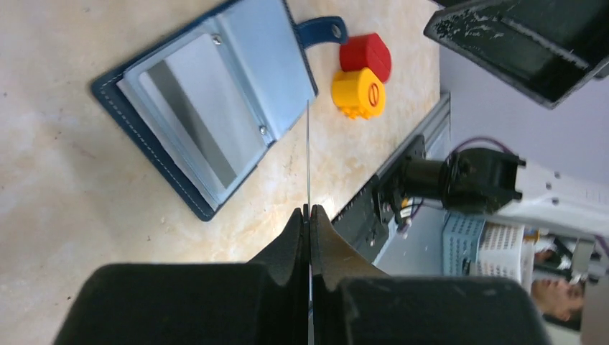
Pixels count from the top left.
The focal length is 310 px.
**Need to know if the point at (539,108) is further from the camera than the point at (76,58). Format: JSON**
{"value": true}

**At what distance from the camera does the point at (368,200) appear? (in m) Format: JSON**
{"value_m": 0.411}

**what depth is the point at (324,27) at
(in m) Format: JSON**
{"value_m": 0.251}

